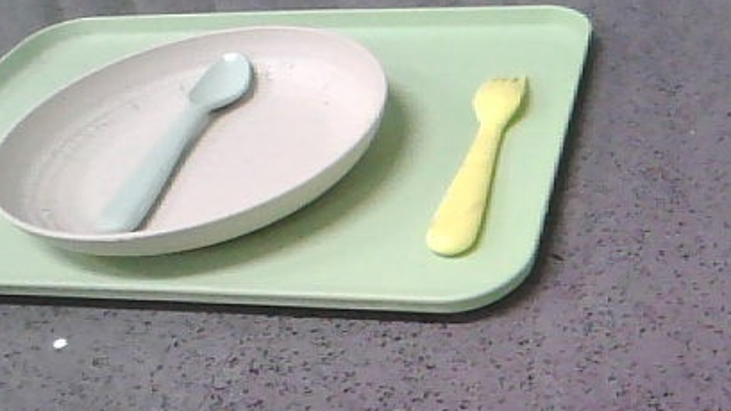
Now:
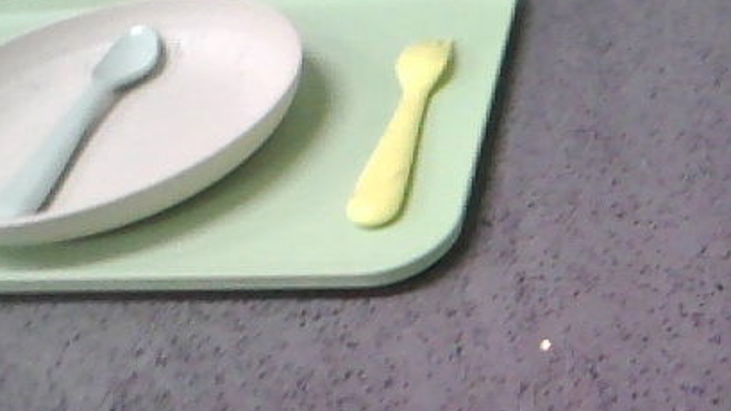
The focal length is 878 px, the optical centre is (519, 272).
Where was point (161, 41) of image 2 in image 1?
[253, 68]
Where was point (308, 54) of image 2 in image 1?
[390, 86]
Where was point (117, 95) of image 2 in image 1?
[211, 117]
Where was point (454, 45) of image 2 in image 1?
[529, 82]
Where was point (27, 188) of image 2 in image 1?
[130, 203]
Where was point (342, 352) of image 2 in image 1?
[420, 373]
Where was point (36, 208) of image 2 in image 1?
[138, 222]
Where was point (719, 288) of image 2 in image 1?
out of view
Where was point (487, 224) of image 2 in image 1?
[557, 258]
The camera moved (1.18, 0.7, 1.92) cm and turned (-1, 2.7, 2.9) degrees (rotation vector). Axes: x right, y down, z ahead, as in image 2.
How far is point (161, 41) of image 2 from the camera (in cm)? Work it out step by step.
Same point in image 1: (253, 68)
Lens distortion: small
Without the rotation = (253, 68) rotated by (1, -2.7, -2.9) degrees = (195, 63)
Disparity in x = 195 − 161 = 34 px
Pixels from centre = 195 − 519 = -324 px
Depth = (focal length × move right − pixels from centre × move ahead) ÷ disparity = (878 × 1.18 − (-324) × 1.92) ÷ 34 = (1036.04 − (-622.08)) ÷ 34 = 1658.12 ÷ 34 = 48.8 cm
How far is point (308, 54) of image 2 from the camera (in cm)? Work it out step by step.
Same point in image 1: (390, 86)
Lens distortion: small
Without the rotation = (390, 86) rotated by (1, -2.7, -2.9) degrees = (337, 76)
Disparity in x = 337 − 308 = 29 px
Pixels from centre = 337 − 519 = -182 px
Depth = (focal length × move right − pixels from centre × move ahead) ÷ disparity = (878 × 1.18 − (-182) × 1.92) ÷ 29 = (1036.04 − (-349.44)) ÷ 29 = 1385.48 ÷ 29 = 47.8 cm
